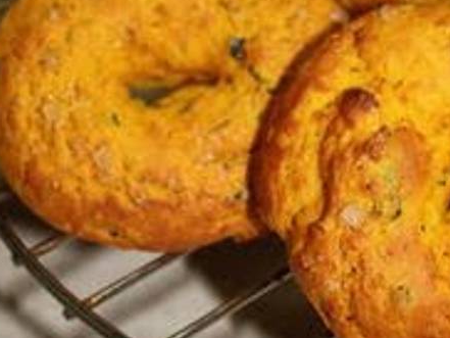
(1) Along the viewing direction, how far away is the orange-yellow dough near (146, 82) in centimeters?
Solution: 47.8 centimetres
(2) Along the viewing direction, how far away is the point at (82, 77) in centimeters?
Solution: 46.0 centimetres
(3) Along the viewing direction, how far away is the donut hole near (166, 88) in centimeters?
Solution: 48.4 centimetres
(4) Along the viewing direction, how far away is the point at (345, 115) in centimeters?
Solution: 42.0 centimetres
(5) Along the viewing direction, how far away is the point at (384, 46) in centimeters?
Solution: 42.8 centimetres
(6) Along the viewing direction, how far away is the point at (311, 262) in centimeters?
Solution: 41.5 centimetres
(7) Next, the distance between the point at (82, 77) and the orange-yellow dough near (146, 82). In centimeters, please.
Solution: 2.4 centimetres
